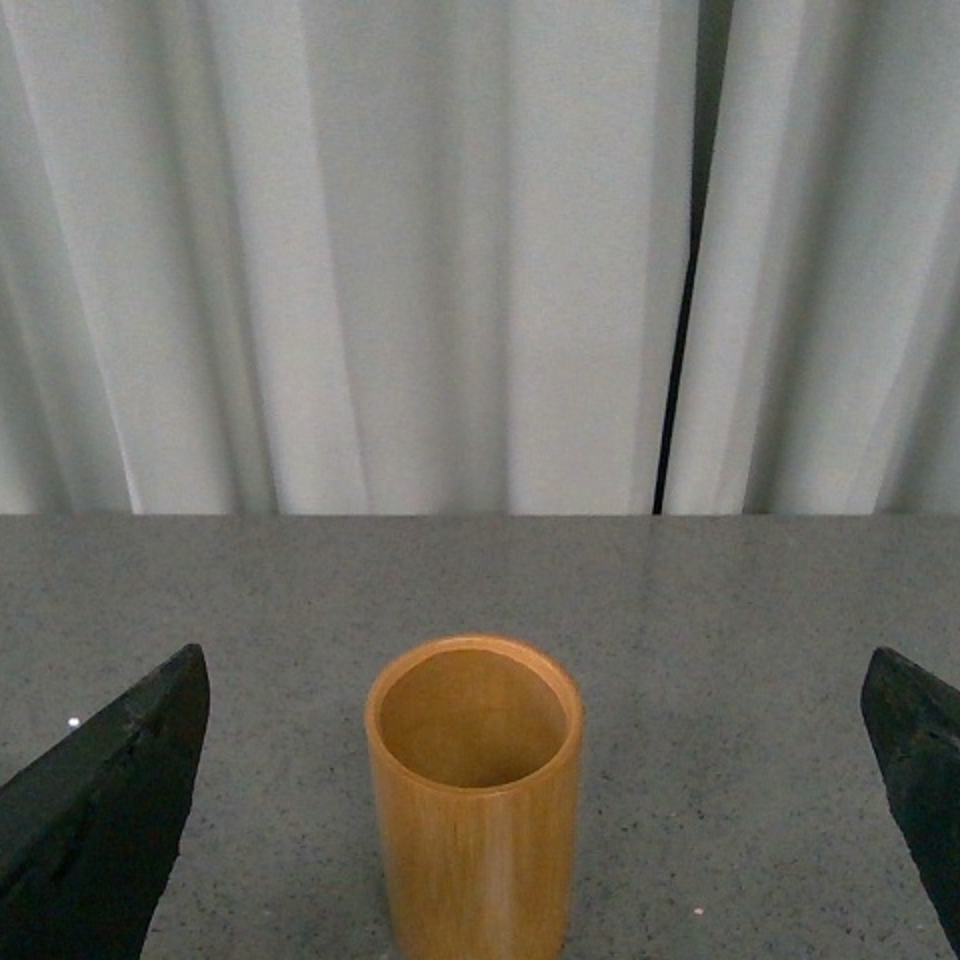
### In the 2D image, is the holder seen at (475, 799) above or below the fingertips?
below

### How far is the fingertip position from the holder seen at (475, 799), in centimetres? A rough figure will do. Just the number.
20

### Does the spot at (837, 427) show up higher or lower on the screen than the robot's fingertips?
higher

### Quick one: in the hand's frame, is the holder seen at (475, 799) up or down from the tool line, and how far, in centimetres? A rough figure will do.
down by 17

